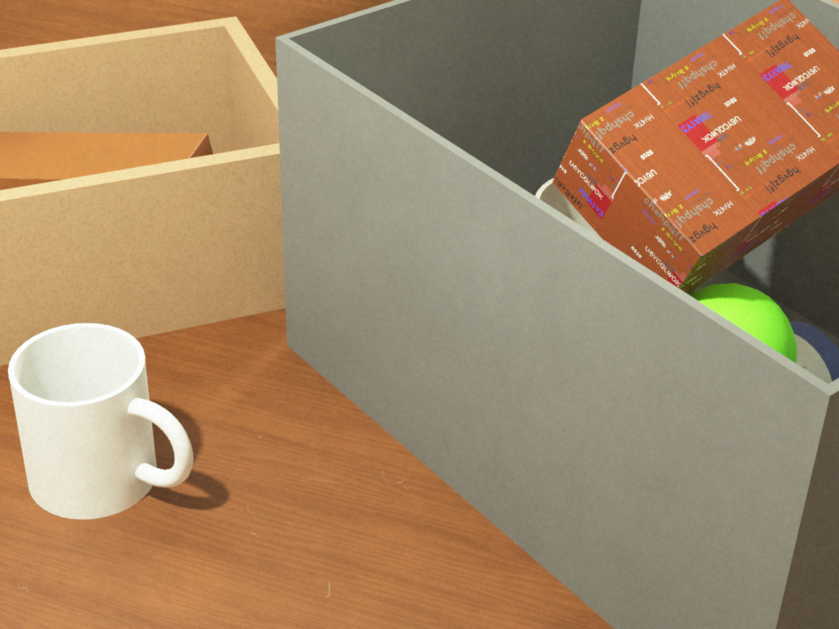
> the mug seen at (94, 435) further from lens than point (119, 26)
No.
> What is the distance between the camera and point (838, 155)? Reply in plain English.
32.2 in.
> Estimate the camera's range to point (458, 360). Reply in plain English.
Approximately 32.7 in.
